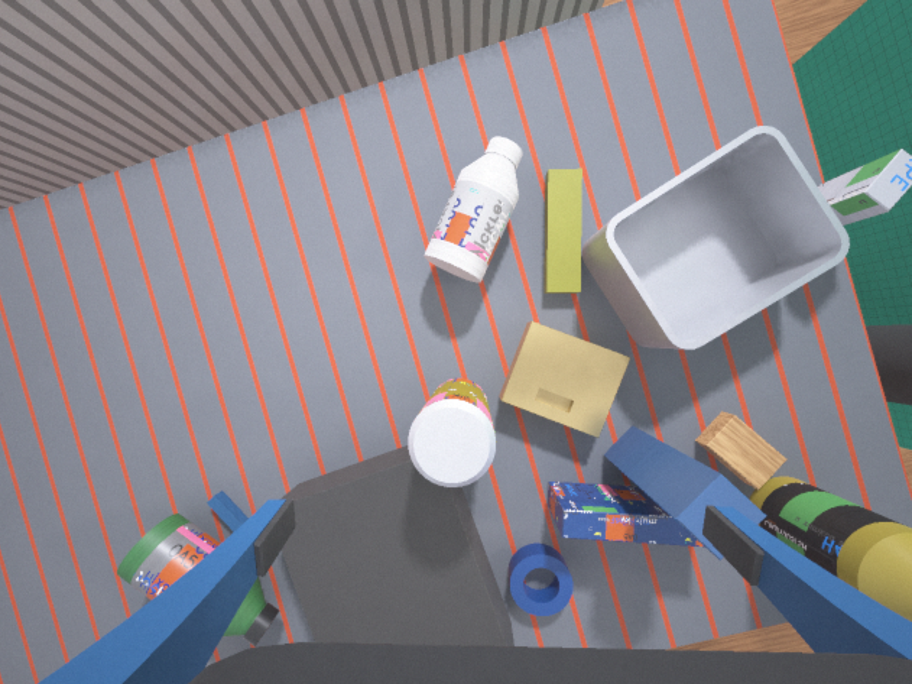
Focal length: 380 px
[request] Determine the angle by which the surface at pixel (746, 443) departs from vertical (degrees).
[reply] 90
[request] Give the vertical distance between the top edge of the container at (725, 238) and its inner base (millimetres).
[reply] 59
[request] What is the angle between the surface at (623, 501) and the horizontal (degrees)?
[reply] 90
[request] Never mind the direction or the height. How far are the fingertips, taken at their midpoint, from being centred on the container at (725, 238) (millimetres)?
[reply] 212
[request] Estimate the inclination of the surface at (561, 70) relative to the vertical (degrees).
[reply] 90
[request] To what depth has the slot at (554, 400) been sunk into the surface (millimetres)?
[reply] 8
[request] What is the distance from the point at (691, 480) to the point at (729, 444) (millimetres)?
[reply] 124
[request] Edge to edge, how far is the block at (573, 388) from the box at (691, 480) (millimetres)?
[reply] 25
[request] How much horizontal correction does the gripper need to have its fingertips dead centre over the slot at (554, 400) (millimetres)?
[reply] 65
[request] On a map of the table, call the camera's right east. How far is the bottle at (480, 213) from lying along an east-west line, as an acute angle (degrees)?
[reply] 66
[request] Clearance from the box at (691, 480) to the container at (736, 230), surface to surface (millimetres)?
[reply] 72
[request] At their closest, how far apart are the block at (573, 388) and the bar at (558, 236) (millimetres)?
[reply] 30
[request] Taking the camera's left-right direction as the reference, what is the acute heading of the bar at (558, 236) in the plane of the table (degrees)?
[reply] 90
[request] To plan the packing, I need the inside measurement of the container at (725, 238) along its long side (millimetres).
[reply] 134
